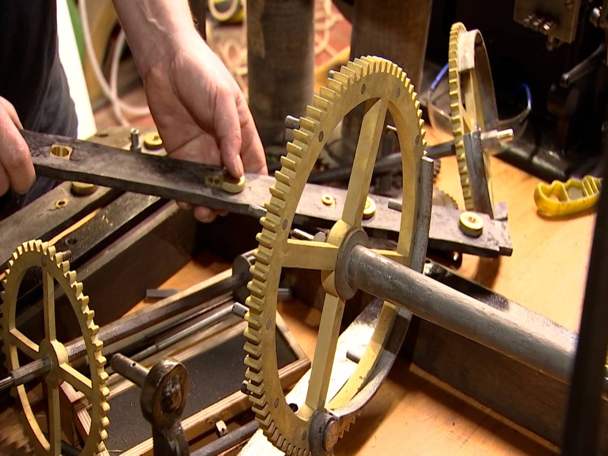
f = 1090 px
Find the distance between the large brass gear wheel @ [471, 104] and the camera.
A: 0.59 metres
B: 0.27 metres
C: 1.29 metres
C: 1.29 metres

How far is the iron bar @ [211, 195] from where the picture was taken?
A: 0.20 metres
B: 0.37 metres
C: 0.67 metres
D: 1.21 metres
D: 1.21 metres

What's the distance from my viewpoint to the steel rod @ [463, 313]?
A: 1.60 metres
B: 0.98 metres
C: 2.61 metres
B: 0.98 metres

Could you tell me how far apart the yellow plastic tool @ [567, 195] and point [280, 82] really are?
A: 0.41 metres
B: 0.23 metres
A: 0.41 metres

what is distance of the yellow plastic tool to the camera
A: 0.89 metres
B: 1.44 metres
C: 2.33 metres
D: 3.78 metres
B: 1.44 metres

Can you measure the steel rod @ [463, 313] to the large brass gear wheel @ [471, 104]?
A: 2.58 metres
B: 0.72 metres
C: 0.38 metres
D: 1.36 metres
C: 0.38 metres

